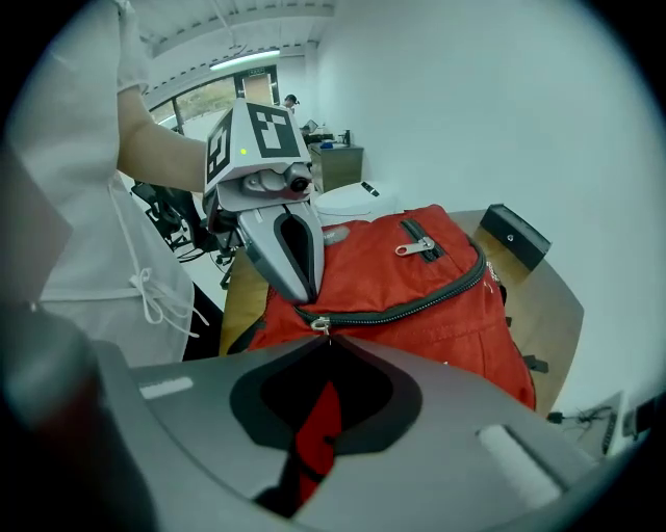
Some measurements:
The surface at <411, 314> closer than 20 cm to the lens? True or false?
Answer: True.
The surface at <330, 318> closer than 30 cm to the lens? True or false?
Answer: True.
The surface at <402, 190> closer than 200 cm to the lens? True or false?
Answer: True.
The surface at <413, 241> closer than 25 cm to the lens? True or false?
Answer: True.
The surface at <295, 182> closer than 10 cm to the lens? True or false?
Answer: False.
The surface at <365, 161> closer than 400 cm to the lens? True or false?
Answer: True.
